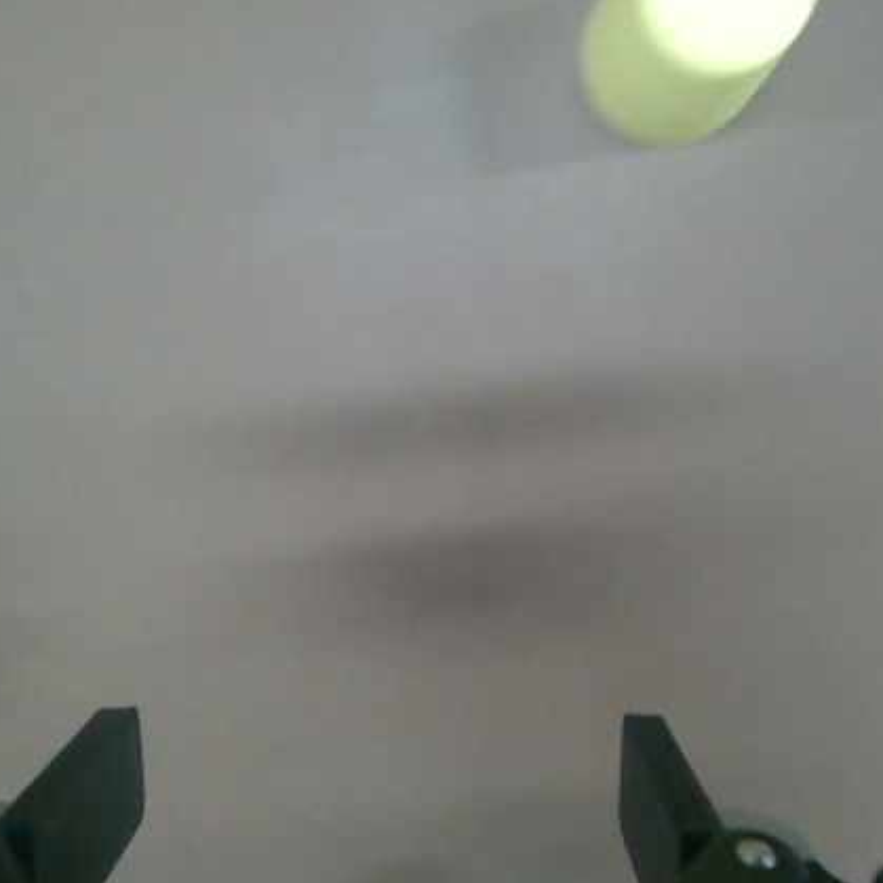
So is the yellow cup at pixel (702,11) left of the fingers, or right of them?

right

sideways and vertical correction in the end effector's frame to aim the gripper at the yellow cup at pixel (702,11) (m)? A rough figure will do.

0.10 right, 0.18 up

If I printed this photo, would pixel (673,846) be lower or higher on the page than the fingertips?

lower

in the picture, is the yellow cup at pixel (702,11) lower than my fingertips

no

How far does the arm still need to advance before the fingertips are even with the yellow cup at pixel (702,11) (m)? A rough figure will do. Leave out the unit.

0.12

